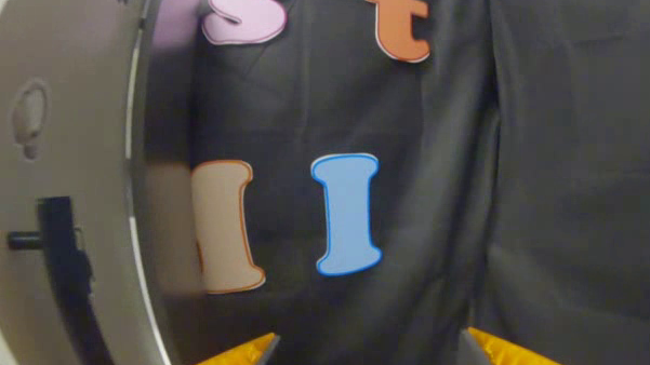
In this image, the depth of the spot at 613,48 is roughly 55.9 cm.
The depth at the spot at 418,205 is 82.8 cm.
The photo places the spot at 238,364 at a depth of 11.4 cm.
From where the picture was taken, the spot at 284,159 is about 73.6 cm away.
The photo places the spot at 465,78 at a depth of 86.2 cm.
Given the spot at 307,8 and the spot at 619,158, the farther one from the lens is the spot at 307,8.
